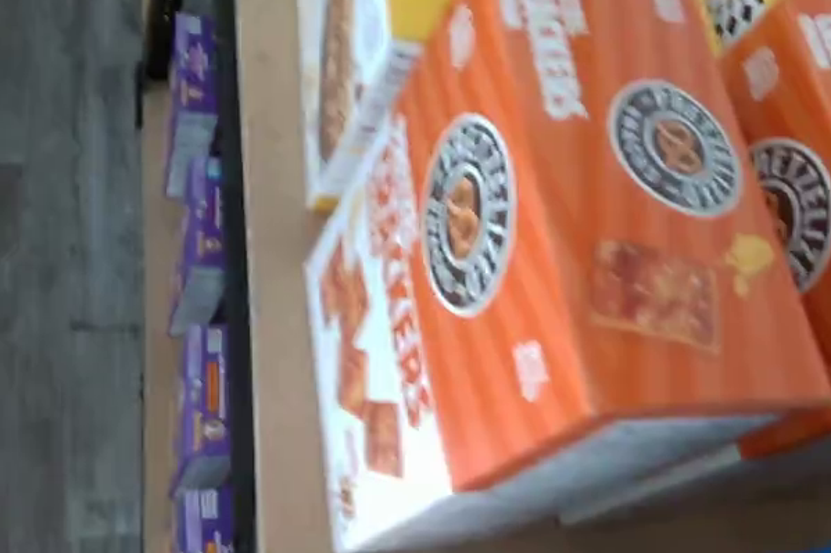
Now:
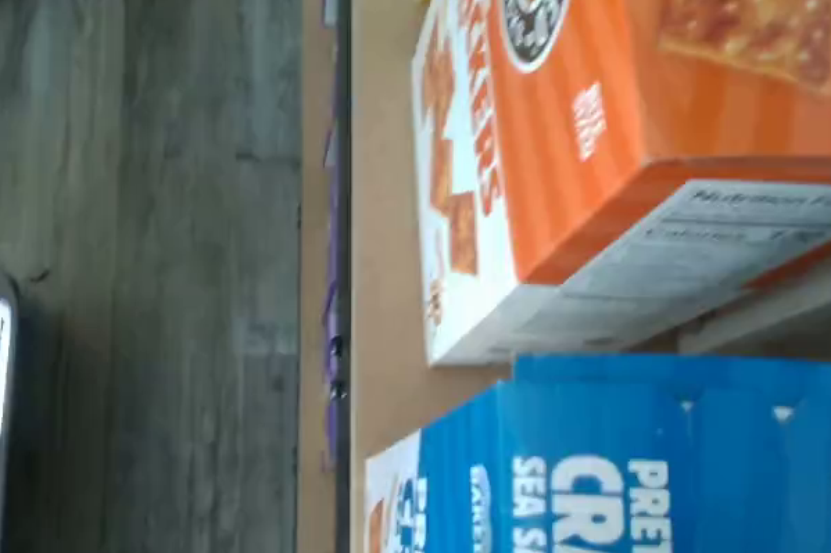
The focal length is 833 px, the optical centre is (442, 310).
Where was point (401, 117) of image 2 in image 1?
[298, 317]
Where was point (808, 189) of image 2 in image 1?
[701, 420]
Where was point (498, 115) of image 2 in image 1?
[426, 344]
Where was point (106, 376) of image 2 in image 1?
out of view
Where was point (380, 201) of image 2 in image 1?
[283, 398]
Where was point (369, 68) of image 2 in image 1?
[266, 274]
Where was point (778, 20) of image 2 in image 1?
[674, 295]
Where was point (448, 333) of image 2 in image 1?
[364, 528]
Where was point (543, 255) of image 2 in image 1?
[481, 471]
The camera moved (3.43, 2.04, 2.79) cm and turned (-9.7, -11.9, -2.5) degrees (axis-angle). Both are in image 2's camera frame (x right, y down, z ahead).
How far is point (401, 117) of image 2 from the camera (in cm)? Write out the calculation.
Same point in image 1: (298, 317)
Lens distortion: small
Corrected for the turn = (298, 317) rotated by (9.7, 11.9, 2.5) degrees = (475, 173)
Disparity in x = 475 - 401 = 74 px
Pixels from centre = 475 - 442 = 33 px
Depth = (focal length × move right - pixels from centre × move ahead) / disparity = (833 × 3.43 - 33 × 2.79) / 74 = (2857.19 - 92.07) / 74 = 2765.12 / 74 = 37.4 cm
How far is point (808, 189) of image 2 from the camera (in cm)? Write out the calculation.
Same point in image 1: (701, 420)
Lens distortion: small
Corrected for the turn = (701, 420) rotated by (9.7, 11.9, 2.5) degrees = (901, 298)
Disparity in y = 298 - 189 = 109 px
Pixels from centre = 298 - 310 = -12 px
Depth = (focal length × move down - pixels from centre × move ahead) / disparity = (833 × 2.04 - (-12) × 2.79) / 109 = (1699.32 - (-33.48)) / 109 = 1732.8 / 109 = 15.9 cm
